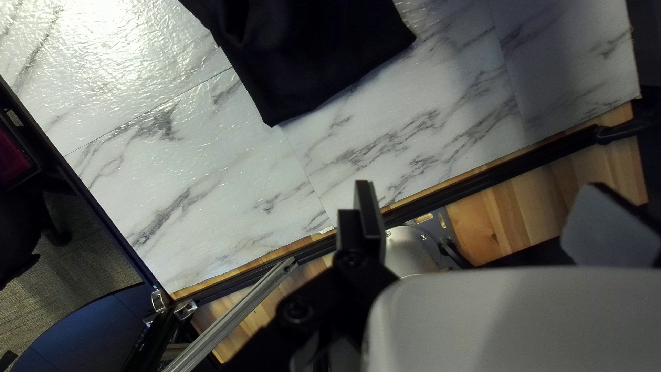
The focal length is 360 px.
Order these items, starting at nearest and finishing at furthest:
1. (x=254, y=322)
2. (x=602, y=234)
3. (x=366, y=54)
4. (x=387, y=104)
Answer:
(x=602, y=234)
(x=366, y=54)
(x=387, y=104)
(x=254, y=322)

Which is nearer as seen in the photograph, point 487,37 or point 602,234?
point 602,234

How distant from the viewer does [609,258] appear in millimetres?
127

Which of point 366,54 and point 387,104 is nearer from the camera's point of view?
point 366,54

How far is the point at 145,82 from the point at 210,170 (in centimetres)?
14.6

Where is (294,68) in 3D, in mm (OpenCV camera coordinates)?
(-32, -153, 462)

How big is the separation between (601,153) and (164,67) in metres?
0.630

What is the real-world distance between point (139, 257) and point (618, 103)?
2.447ft

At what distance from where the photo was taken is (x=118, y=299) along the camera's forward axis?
0.859m

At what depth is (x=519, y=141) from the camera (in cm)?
51.6

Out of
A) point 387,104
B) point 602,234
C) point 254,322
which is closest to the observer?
point 602,234

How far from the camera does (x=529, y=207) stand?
560mm

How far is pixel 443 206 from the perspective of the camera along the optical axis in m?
0.550

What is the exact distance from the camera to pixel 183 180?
541 mm

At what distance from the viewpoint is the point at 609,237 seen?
0.127 metres

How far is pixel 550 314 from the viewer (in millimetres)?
69

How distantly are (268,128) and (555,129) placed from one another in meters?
0.403

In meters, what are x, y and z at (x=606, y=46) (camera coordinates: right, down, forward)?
(0.372, -0.183, 0.470)

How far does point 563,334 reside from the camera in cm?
6.5

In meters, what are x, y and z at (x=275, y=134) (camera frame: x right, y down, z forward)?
(-0.063, -0.076, 0.515)

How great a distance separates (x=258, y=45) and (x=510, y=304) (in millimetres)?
447

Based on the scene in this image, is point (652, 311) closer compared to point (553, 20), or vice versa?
point (652, 311)

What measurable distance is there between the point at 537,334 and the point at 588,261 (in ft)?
0.305
